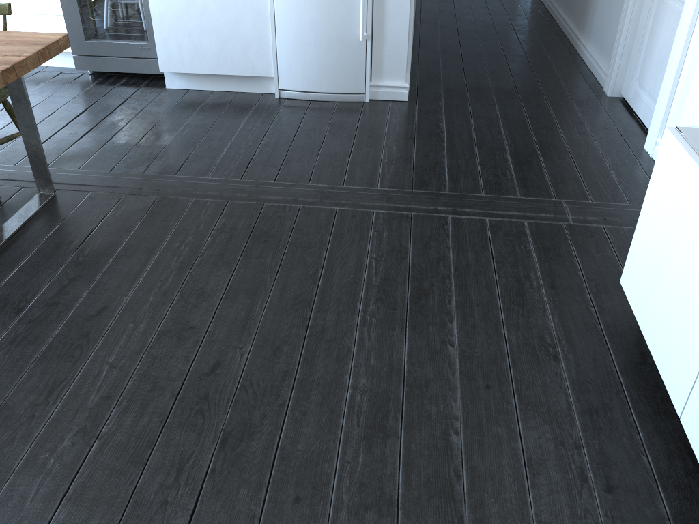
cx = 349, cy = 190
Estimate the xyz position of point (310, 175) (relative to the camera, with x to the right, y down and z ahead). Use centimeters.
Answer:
(-20, -8, 309)

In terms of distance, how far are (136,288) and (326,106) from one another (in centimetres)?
196

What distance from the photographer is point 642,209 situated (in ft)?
6.58

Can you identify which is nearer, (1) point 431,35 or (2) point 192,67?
(2) point 192,67

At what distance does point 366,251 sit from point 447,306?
0.45 m

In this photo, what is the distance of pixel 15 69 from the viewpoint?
7.89 feet

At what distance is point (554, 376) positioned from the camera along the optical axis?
6.36 ft

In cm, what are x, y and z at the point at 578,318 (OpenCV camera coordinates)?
(83, 46, 218)

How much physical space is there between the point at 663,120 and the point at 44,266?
306cm

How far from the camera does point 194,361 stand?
1.98 meters

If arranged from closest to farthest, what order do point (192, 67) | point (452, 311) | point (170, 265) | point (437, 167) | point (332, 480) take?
point (332, 480)
point (452, 311)
point (170, 265)
point (437, 167)
point (192, 67)

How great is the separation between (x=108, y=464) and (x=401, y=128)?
245cm

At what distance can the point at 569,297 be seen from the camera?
2.28m

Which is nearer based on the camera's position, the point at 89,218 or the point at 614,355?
the point at 614,355

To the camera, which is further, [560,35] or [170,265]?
[560,35]

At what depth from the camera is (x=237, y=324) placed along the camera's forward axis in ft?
7.02

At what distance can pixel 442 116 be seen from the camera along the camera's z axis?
3771mm

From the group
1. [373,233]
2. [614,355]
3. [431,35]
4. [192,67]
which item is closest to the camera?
[614,355]

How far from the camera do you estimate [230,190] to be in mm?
2941

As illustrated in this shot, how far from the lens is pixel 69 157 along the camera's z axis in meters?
3.24

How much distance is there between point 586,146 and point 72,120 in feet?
10.0

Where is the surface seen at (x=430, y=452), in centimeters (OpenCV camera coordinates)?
(23, 74, 169)

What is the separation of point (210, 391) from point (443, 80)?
3054 millimetres
